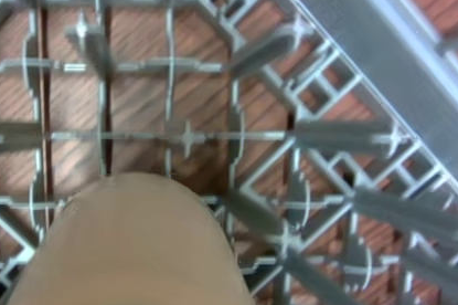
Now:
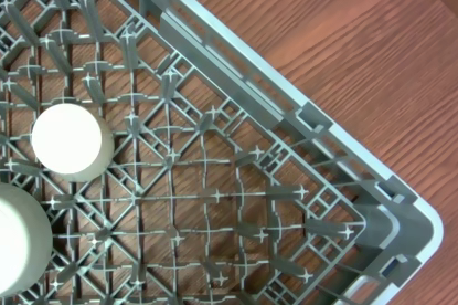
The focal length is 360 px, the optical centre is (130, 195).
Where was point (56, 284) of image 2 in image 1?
out of view
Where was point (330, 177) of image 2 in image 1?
out of view
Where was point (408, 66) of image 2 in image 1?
out of view
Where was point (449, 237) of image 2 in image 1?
out of view
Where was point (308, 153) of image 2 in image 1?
out of view
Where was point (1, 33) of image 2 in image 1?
out of view
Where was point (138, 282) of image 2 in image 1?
out of view
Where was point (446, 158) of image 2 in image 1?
out of view
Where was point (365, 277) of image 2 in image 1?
out of view
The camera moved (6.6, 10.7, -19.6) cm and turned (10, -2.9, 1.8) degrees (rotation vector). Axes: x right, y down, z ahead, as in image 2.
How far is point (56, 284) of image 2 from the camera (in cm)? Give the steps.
Same point in image 1: out of view, so can't triangulate
Estimated depth ≈ 39.9 cm
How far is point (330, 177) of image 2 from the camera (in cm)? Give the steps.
Same point in image 1: out of view, so can't triangulate
Estimated depth ≈ 37.5 cm
